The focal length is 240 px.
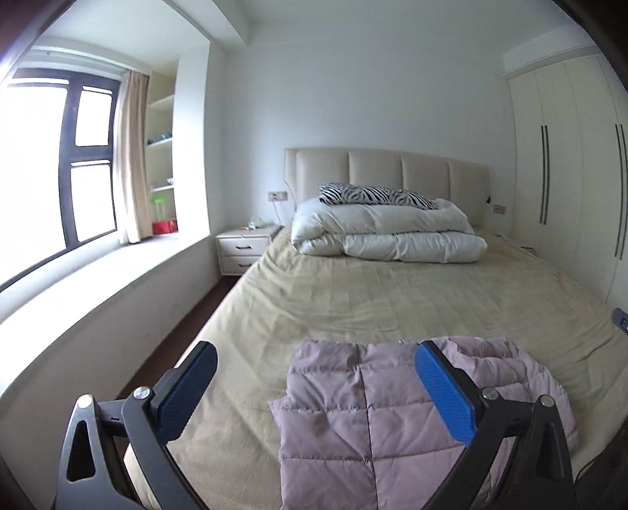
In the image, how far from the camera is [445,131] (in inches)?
64.68

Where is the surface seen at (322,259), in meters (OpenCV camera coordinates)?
(0.036, -0.050, 1.035)

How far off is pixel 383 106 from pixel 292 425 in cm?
220.1

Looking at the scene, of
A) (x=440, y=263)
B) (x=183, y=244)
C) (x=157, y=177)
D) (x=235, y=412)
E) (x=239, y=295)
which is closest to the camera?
(x=235, y=412)

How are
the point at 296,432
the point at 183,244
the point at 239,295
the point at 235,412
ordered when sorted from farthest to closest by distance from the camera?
the point at 183,244 > the point at 239,295 > the point at 235,412 > the point at 296,432

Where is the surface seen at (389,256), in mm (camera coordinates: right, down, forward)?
(334, -66, 1030)

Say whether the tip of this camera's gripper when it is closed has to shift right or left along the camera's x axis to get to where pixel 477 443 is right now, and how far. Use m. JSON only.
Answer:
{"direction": "right", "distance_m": 0.045}

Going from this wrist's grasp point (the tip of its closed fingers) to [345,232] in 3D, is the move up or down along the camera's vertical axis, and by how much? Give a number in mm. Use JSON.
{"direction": "up", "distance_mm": 210}

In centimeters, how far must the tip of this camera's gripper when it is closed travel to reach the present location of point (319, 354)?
24.3

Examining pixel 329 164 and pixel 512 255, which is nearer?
pixel 512 255

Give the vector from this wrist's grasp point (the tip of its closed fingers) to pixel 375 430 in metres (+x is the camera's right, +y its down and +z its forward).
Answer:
(0.071, 0.147, 0.095)

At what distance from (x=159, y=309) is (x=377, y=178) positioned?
1.753 m

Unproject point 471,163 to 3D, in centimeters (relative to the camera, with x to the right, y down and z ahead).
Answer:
(143.7, -99.5, 169.0)

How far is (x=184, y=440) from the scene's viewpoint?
0.822 feet

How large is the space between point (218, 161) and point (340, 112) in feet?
3.682

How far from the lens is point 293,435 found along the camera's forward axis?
22.5 cm

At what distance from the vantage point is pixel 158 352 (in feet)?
3.509

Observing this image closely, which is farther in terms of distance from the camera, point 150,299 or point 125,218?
point 125,218

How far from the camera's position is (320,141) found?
179.9 centimetres

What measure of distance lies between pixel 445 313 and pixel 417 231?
513 millimetres

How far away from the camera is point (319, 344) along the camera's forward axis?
37.6cm

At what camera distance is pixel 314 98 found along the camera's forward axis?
166.1 centimetres

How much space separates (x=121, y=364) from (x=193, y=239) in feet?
3.563

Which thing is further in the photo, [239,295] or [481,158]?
[481,158]

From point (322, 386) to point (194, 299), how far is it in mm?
1479

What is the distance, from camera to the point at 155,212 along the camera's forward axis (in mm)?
1800

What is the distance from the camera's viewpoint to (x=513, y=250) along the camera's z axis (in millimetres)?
1145
